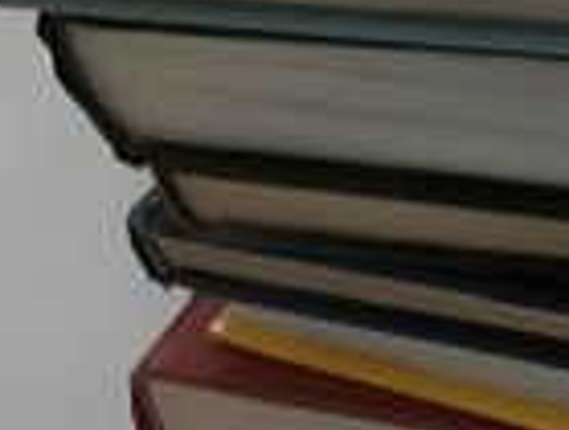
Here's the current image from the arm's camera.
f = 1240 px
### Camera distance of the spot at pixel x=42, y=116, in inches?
15.8 inches.

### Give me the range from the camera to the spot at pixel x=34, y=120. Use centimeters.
40.0 centimeters.

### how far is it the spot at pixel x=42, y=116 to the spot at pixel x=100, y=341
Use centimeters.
11.1 centimeters.

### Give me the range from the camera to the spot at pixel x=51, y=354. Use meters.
0.315 meters.

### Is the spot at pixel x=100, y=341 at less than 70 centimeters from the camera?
Yes.

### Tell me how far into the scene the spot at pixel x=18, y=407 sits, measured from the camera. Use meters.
0.303 meters.

